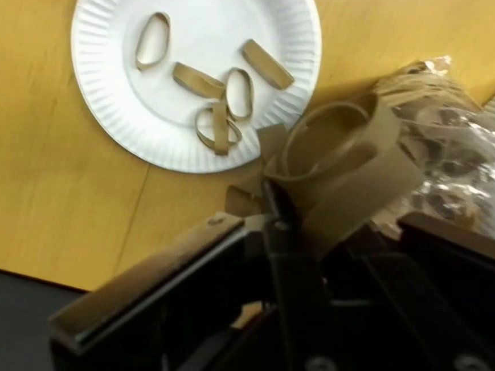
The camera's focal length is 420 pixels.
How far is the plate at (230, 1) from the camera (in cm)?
38.2
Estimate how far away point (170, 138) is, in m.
0.415
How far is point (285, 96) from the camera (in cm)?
40.2
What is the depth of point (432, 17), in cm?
38.6
